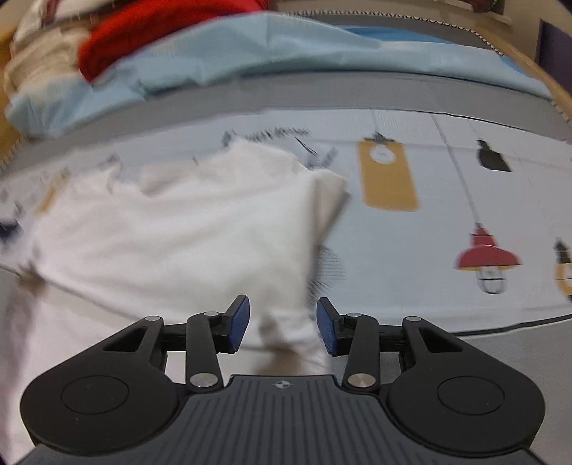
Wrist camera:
> What is the depth value of the spot at 439,107?
(A) 34.4cm (B) 3.9cm (C) 16.7cm (D) 8.1cm
A
> Could you estimate how far the spot at 95,168 is from the camera?
(A) 24.7cm (B) 68.9cm (C) 41.3cm (D) 115.1cm
C
> Give me the depth of the sheet at 446,171.
(A) 48.1cm (B) 27.1cm
B
> What is the direct line distance between the sheet at 446,171 and the spot at 419,93?
(A) 41.3cm (B) 20.5cm
B
> Please estimate how far the spot at 472,274 lies from the spot at 95,168.
(A) 110.0cm (B) 60.3cm
B
> How far away from the viewer does the spot at 468,377 sit?
(A) 0.5cm (B) 2.3cm (C) 5.0cm (D) 1.1cm
C
